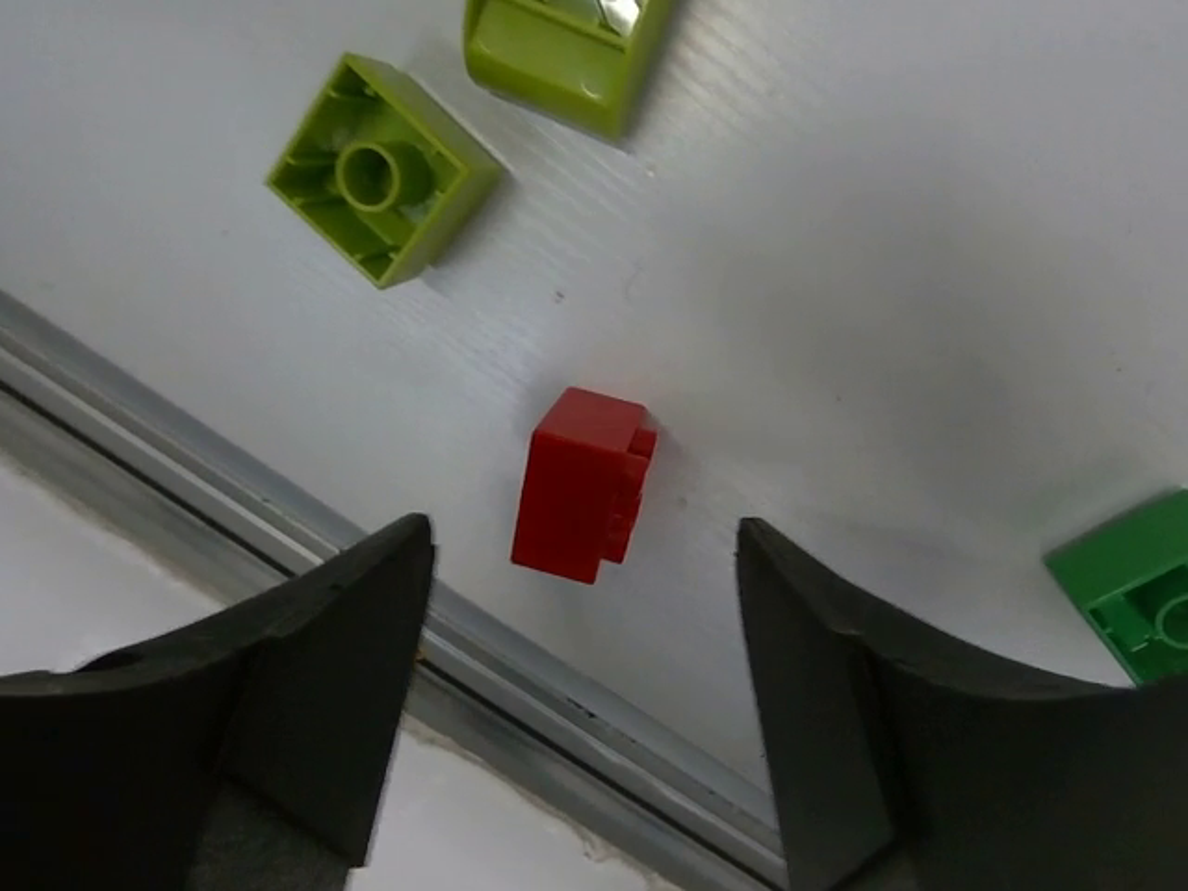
In a frame centered on the square lime brick at (576, 60) with image x pointing right, is the x coordinate of the smaller lime brick at (381, 171) positive or negative?
Answer:
negative
To increase the gap between the smaller lime brick at (381, 171) and the red lego at (591, 446) by moving only the smaller lime brick at (381, 171), do I sweep it left or right in the image?
Answer:
left
